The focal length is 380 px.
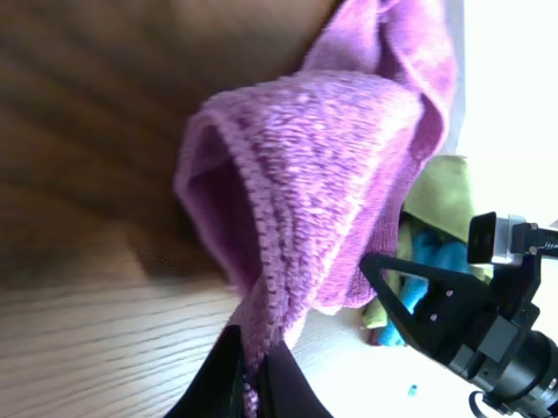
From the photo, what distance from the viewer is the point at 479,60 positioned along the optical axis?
674mm

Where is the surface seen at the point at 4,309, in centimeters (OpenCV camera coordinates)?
(-6.3, 2.3, 8.1)

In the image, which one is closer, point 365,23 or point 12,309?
point 12,309

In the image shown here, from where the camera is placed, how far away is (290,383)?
64 millimetres

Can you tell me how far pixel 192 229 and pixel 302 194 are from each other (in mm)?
53

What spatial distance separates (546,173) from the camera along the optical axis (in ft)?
3.986

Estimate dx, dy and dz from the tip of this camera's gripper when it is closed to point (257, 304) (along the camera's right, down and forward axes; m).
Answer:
(0.004, -0.011, -0.005)

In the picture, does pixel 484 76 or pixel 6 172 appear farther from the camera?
pixel 484 76

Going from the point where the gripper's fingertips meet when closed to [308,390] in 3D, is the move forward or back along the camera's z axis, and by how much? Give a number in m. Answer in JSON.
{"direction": "back", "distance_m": 0.032}

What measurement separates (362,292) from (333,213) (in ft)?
0.635

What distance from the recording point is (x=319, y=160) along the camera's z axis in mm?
108

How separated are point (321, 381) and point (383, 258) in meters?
0.145

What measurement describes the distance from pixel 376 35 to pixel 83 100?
0.597 ft

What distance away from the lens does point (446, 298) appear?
276mm

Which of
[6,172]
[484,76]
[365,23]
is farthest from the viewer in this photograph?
[484,76]

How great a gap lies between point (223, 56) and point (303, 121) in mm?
40

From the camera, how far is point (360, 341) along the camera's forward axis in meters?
0.475

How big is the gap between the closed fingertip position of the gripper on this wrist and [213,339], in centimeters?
8.1

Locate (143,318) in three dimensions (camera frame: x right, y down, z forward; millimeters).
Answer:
(-46, 37, 124)

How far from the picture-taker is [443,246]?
46.1 centimetres

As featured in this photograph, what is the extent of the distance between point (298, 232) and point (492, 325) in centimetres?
20.9

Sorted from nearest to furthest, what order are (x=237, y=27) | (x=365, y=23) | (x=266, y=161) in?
1. (x=266, y=161)
2. (x=237, y=27)
3. (x=365, y=23)

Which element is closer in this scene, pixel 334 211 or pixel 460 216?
pixel 334 211

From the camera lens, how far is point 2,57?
6.9 centimetres

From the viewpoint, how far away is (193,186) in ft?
0.377

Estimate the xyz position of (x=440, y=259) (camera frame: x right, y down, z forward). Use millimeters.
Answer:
(186, 59, 455)

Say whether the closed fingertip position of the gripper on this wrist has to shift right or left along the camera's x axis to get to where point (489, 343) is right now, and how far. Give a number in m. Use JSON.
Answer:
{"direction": "right", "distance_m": 0.140}
